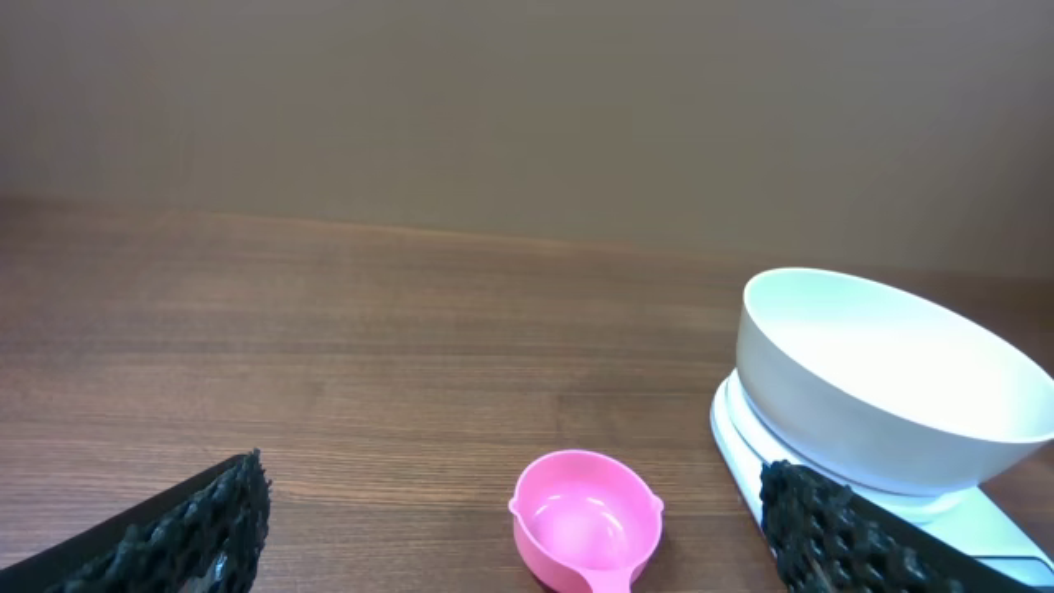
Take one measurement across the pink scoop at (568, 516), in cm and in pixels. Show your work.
Actual span ≈ 7.3 cm
Edge pixels: (515, 490), (648, 556)
Span in pixels = √((648 − 515)² + (556 − 490)²) = 148 px
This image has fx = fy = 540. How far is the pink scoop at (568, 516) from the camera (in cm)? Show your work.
Depth = focal length × actual span / span in pixels = 540 × 7.3 / 148 = 26.6 cm
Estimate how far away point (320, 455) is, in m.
0.308
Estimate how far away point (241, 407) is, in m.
0.331
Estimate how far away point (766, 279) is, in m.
0.356
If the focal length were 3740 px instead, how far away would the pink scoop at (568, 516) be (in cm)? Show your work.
Depth = focal length × actual span / span in pixels = 3740 × 7.3 / 148 = 184.5 cm
